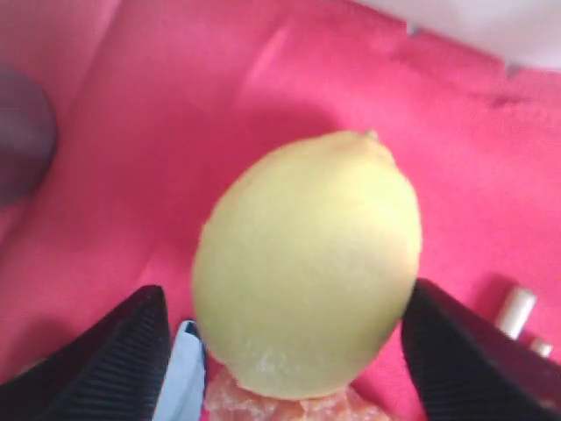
### Find the gripper displacement, left-right and up-down in the camera view, that aligns it with the yellow lemon seen at (307, 264). Answer in a sentence.
Go 0.5 cm to the right and 2.4 cm up.

